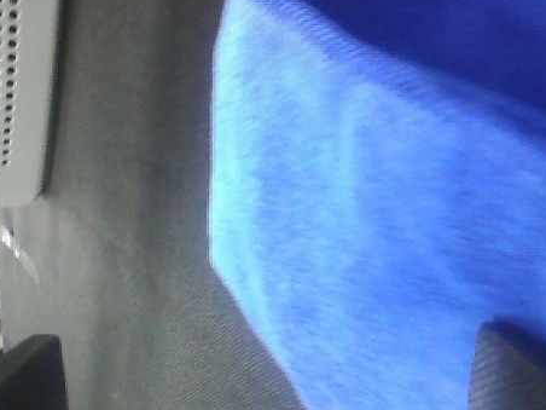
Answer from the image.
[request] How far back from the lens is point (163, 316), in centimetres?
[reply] Approx. 33.2 cm
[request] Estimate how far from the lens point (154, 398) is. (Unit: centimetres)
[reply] Approx. 35.1 cm
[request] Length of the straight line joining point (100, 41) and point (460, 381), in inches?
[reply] Approx. 11.8 in
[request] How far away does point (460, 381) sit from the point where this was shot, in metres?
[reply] Approx. 0.143 m
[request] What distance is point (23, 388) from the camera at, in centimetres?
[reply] Approx. 9.9 cm
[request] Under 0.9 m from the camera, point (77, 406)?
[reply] Yes
